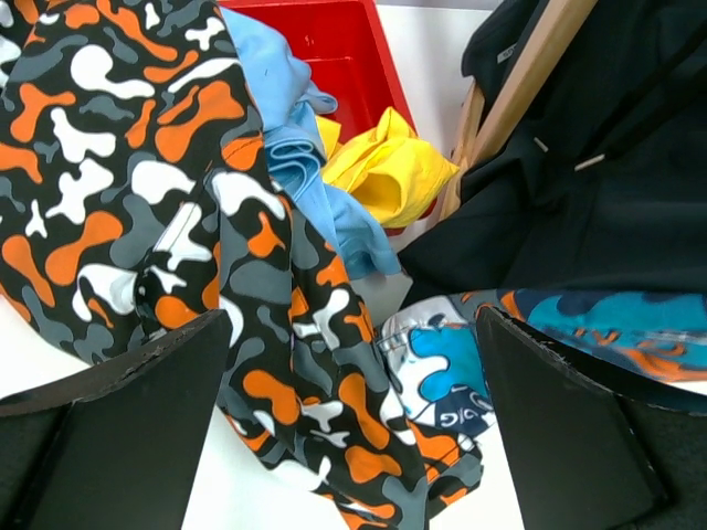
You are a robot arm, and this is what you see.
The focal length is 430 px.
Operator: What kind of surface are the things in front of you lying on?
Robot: They are lying on a plain white surface.
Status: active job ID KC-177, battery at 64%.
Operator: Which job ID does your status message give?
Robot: The active job ID is KC-177.
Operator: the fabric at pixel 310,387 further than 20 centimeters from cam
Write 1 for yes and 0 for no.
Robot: 1
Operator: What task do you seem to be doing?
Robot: Handling or sorting clothes
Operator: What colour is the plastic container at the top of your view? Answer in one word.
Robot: Red
